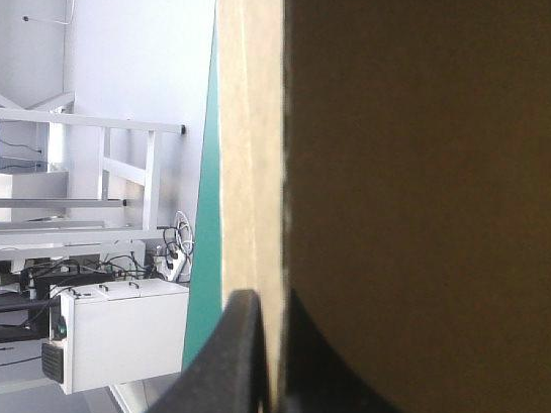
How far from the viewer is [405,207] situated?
159mm

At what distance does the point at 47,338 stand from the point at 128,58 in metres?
1.668

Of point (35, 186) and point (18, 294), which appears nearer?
point (18, 294)

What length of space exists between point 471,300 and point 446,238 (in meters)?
0.021

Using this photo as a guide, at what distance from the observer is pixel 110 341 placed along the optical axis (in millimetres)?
2129

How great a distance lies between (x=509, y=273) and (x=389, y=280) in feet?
0.131

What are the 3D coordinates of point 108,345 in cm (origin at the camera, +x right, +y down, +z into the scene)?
(-70.7, 59.1, 212.7)

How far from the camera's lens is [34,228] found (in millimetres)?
2405

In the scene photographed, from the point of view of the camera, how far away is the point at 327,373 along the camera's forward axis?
8.0 cm

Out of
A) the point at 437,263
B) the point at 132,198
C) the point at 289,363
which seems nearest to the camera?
the point at 289,363

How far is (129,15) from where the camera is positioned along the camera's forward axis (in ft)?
9.682

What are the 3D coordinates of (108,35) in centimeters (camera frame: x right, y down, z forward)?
(-109.8, -112.8, 325.1)

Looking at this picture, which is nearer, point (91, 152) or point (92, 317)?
point (92, 317)

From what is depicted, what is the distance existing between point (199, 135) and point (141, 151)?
2.141ft

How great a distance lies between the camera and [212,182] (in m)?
0.520

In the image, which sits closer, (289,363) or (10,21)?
(289,363)

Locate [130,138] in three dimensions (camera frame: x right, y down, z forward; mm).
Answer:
(-858, -403, 2936)

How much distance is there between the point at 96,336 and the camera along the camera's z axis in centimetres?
209.2

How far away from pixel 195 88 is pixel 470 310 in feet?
7.432

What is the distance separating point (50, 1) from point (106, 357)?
117.83 inches

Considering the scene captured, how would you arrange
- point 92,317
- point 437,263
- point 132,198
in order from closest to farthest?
point 437,263 → point 92,317 → point 132,198

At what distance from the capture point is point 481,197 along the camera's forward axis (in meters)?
0.164

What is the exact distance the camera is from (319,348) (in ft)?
0.290
